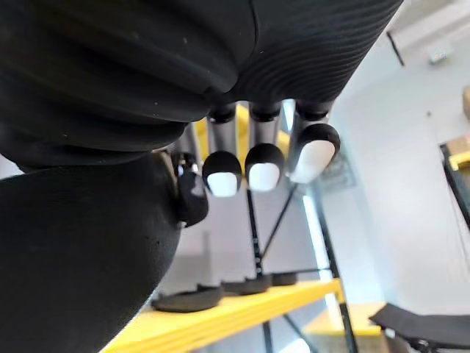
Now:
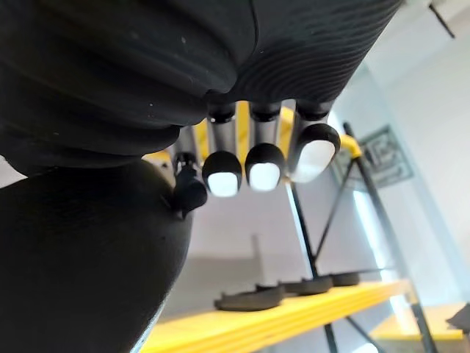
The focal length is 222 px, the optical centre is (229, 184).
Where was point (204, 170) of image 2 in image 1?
on the gripper
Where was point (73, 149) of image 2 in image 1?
on the gripper
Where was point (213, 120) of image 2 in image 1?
on the gripper
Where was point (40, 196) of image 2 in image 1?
on the gripper
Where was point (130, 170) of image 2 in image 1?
on the gripper
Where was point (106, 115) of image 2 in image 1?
on the gripper
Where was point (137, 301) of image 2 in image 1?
on the gripper
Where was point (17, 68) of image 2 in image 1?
on the gripper
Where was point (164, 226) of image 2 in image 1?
on the gripper
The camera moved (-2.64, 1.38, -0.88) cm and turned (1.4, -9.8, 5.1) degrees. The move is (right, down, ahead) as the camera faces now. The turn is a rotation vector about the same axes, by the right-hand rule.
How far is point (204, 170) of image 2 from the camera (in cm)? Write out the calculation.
Same point in image 1: it moves with the camera, so can't triangulate
Depth ~ 11.7 cm
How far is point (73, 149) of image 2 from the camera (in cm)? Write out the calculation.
Same point in image 1: it moves with the camera, so can't triangulate
Depth ~ 6.4 cm
